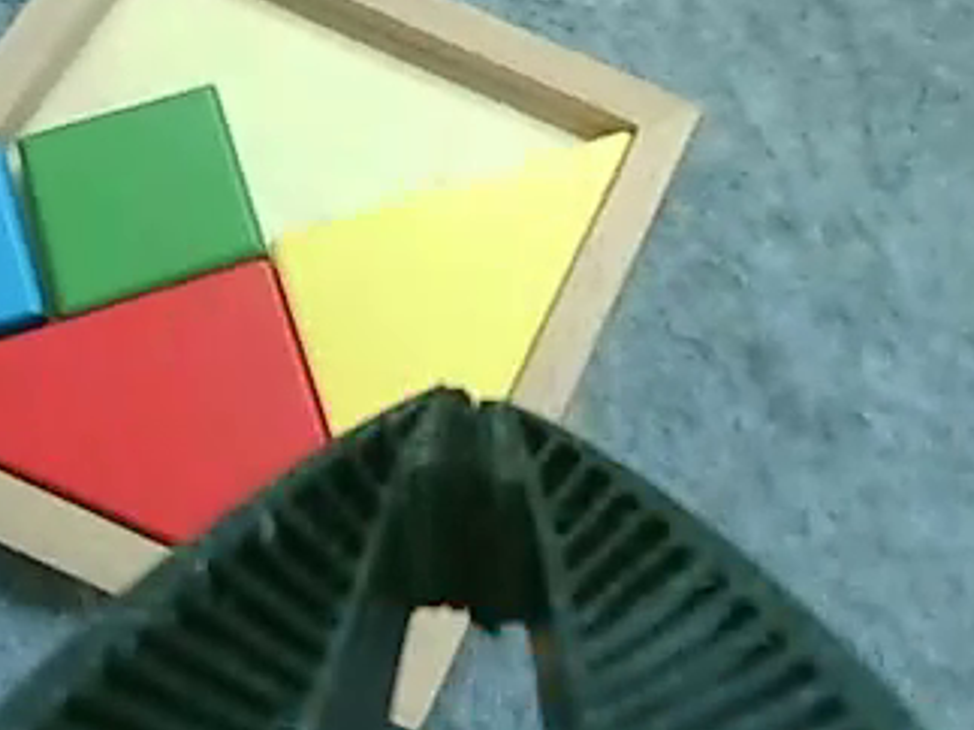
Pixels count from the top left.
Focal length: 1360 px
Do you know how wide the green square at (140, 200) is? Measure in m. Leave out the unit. 0.034
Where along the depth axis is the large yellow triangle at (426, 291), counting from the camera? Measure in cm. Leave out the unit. 22.9
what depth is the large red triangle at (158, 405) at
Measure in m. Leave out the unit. 0.216
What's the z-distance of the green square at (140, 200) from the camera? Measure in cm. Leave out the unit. 22.8
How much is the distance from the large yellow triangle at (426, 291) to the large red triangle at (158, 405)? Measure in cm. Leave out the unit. 4.6
